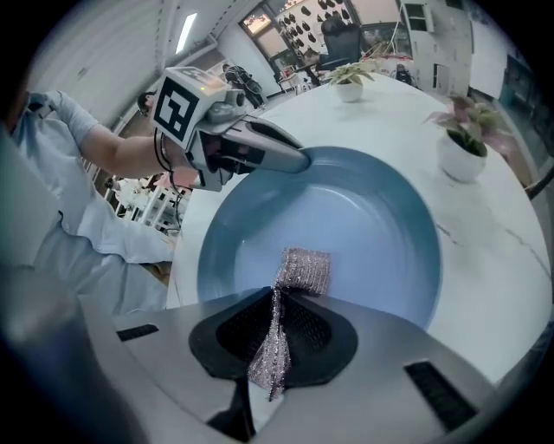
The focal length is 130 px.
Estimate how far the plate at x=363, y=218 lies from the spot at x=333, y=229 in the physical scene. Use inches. Approx. 1.3 inches.
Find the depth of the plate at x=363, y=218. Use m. Approx. 0.116 meters.
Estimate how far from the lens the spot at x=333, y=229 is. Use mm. Approx. 129 millimeters.
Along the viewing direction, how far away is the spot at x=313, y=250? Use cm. Approx. 13.3 centimeters.
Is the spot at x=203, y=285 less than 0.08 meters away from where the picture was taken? No.
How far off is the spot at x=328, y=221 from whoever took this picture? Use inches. Approx. 5.3 inches.
